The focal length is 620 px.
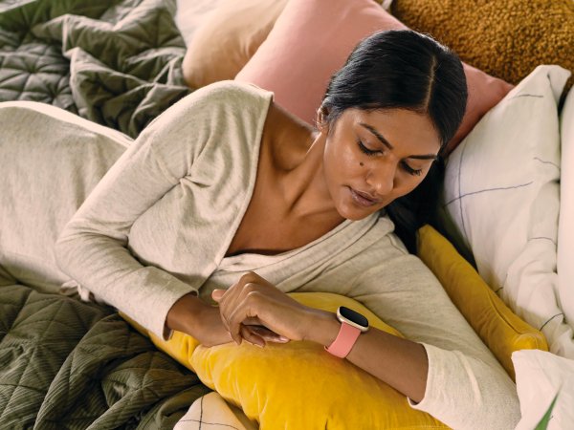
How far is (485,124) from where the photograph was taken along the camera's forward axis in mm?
1228

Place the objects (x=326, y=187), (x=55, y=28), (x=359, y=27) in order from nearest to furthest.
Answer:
(x=326, y=187) → (x=359, y=27) → (x=55, y=28)

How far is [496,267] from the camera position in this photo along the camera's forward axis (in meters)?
1.11

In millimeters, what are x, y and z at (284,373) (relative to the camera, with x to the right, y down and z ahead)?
(-3, 219, 860)

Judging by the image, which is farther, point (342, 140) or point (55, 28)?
point (55, 28)

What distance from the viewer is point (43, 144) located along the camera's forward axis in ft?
4.18

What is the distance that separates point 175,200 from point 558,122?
28.9 inches

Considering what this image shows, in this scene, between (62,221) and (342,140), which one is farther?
(62,221)

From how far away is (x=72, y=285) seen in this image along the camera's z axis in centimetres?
126

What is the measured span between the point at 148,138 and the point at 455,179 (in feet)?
1.97

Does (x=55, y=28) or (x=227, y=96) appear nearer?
(x=227, y=96)

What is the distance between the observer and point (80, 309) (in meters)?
1.16

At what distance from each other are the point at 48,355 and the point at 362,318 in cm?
52

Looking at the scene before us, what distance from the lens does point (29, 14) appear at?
5.76 feet

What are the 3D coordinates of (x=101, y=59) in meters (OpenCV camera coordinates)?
(-0.49, -0.41, 1.65)

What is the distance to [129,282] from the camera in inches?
41.9

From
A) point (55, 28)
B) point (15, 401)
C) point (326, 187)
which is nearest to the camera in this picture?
point (15, 401)

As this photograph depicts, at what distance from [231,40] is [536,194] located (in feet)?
2.81

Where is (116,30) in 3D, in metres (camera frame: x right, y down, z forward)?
(-0.46, -0.50, 1.68)

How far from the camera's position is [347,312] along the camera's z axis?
930 millimetres

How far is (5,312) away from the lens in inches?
44.1

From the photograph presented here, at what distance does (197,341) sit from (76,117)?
2.02 feet

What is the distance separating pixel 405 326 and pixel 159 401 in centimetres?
43
